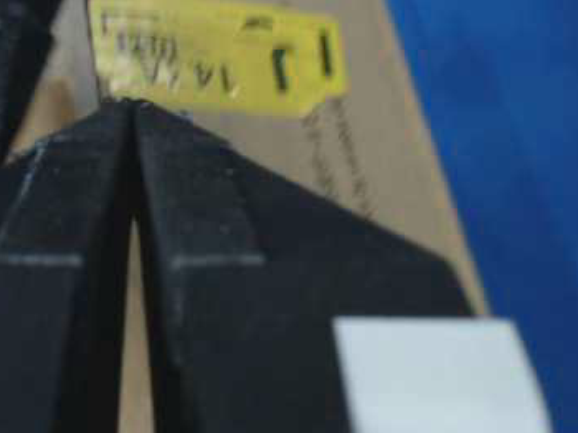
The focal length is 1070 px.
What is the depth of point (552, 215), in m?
0.358
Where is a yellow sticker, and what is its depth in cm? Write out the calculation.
Position in the image: (213, 58)
Edges: (93, 45), (345, 61)
Span in the image = sqrt((345 - 93)**2 + (61 - 45)**2) = 253 px
True span ~ 6.1 cm
Distance from the camera = focal length * true span / span in the image = 1070 * 6.1 / 253 = 25.8 cm
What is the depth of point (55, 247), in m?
0.099
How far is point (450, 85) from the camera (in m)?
0.391
